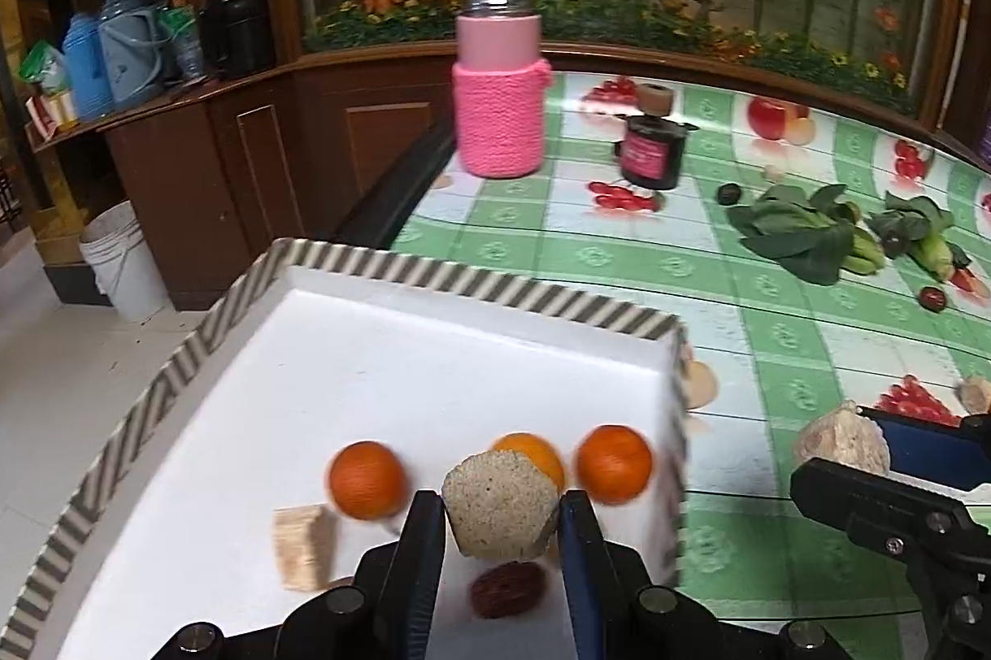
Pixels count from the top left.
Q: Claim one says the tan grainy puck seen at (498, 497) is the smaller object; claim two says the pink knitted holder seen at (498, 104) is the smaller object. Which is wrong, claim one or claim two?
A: claim two
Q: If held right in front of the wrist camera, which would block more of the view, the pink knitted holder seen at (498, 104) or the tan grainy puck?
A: the pink knitted holder
